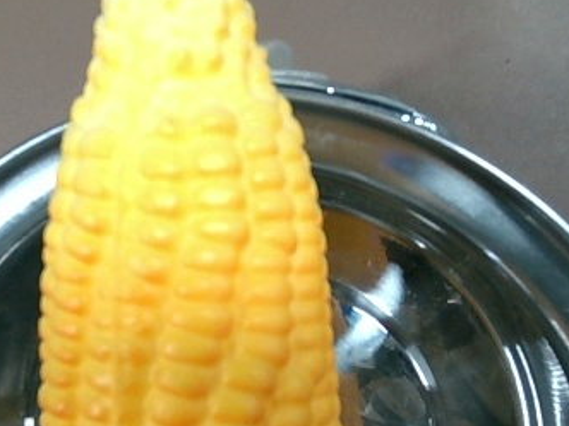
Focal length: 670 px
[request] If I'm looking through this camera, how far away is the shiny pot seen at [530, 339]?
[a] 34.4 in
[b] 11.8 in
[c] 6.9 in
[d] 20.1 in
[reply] [c] 6.9 in
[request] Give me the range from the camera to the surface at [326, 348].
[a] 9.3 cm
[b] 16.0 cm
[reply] [a] 9.3 cm
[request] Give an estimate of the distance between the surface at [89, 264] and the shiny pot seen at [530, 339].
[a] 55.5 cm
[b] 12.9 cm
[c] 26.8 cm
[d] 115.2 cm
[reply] [b] 12.9 cm
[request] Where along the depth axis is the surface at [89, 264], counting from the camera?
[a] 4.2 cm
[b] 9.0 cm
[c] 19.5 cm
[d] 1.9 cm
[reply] [b] 9.0 cm
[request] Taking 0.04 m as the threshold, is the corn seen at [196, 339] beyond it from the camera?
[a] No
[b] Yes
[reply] [b] Yes
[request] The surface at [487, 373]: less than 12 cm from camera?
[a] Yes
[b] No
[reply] [b] No
